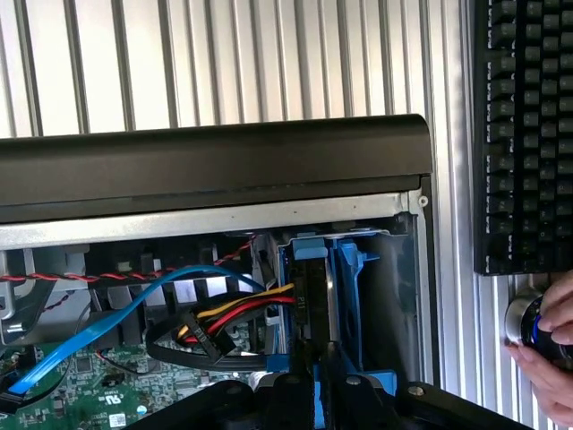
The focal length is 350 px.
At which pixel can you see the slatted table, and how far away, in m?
(223, 62), 0.320 m

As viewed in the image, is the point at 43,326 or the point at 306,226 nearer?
the point at 306,226

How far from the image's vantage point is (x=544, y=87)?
314 mm

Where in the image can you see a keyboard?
(523, 134)

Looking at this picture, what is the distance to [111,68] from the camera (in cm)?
31.0

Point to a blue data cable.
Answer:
(136, 302)

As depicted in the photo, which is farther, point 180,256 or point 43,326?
point 43,326

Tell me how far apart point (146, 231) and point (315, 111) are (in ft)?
0.735

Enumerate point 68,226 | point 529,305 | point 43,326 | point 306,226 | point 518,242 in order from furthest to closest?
1. point 529,305
2. point 518,242
3. point 43,326
4. point 306,226
5. point 68,226

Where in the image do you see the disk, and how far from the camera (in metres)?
(313, 296), 0.181 metres

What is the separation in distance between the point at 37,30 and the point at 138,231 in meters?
0.271

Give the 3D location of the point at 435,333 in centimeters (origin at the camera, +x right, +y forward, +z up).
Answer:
(7.4, 17.3, -5.7)

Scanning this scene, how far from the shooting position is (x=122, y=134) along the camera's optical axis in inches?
6.22

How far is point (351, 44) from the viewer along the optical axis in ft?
1.084

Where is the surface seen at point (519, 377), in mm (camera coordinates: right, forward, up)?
(249, 371, -169)

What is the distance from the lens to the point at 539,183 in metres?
0.321

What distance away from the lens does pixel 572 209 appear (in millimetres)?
325

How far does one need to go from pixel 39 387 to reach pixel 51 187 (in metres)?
0.242

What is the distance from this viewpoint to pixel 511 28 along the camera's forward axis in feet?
1.001

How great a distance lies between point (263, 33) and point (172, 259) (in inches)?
8.92

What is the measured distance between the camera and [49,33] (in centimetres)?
30.4
